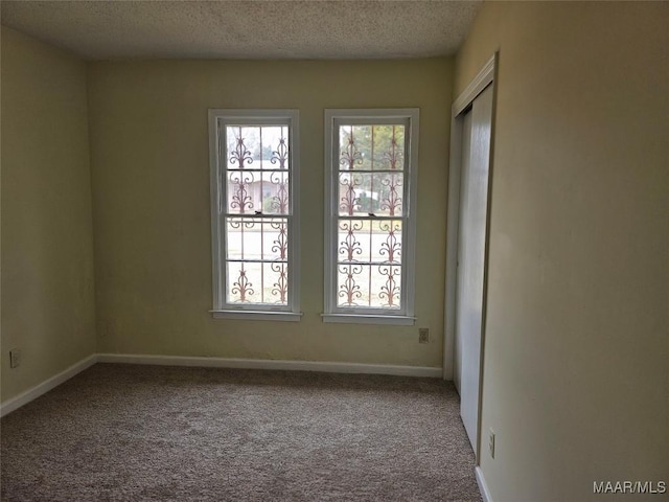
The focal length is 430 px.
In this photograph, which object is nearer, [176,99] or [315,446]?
[315,446]

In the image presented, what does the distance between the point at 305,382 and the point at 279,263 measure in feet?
3.24

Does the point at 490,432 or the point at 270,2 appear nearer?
the point at 490,432

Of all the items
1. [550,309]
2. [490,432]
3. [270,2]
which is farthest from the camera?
[270,2]

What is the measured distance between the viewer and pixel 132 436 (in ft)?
8.55

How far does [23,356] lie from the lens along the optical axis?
3010mm

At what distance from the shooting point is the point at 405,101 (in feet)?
11.0

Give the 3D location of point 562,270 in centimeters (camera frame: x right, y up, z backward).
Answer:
(66, -6, -125)

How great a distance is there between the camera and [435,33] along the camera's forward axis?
282cm

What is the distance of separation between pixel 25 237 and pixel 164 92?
1502 mm

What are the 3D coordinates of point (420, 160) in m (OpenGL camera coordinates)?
(0.67, 0.71, -3.38)

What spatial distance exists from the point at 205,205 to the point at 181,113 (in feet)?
2.50

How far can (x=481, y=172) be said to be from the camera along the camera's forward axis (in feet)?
7.59

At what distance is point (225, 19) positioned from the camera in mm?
2621

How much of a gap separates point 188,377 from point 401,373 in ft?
5.70

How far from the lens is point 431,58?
330 cm

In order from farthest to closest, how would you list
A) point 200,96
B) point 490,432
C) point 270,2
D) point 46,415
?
point 200,96, point 46,415, point 270,2, point 490,432

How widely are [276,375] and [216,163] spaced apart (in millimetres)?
1801

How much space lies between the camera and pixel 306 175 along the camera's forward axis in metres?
3.47

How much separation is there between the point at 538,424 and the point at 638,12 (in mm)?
1180

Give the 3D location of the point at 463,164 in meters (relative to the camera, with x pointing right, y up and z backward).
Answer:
(0.95, 0.63, -3.18)

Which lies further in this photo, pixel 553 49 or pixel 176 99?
pixel 176 99

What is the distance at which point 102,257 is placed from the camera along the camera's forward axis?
370cm
